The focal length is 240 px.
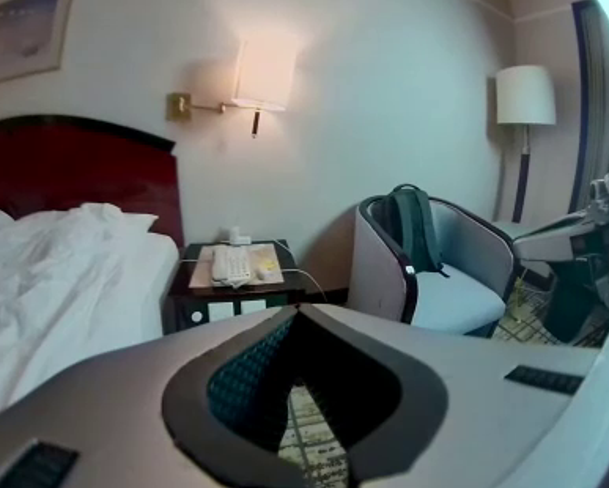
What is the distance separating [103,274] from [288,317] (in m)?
0.744

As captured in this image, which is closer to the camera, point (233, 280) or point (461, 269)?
point (233, 280)

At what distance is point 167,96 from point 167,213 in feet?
1.856

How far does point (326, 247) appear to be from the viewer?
140.9cm

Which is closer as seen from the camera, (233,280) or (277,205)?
(233,280)

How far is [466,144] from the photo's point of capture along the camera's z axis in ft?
4.540

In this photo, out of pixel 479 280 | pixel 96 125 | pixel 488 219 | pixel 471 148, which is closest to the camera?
pixel 96 125

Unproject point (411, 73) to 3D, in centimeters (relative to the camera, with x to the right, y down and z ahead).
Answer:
(64.8, -95.7, 108.1)

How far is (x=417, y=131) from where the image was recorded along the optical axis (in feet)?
4.087

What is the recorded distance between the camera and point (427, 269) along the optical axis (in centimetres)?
120.7

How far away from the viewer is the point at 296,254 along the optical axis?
54.09 inches

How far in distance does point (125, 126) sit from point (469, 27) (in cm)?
225.6

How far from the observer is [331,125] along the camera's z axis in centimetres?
110.5

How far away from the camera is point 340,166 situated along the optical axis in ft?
3.980

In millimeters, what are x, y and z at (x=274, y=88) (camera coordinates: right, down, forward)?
(-115, -591, 778)

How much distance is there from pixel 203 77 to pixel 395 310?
4.202 ft

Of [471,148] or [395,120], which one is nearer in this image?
[395,120]

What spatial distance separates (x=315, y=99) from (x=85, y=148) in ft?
3.874

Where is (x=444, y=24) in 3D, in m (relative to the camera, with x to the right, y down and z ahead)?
(0.950, -1.344, 0.983)

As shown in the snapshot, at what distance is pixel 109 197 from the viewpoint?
950 millimetres

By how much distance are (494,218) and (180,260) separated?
7.734 ft

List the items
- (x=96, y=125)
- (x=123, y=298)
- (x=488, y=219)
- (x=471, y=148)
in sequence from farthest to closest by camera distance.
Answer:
(x=488, y=219), (x=471, y=148), (x=96, y=125), (x=123, y=298)

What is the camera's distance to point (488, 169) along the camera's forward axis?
1536 mm
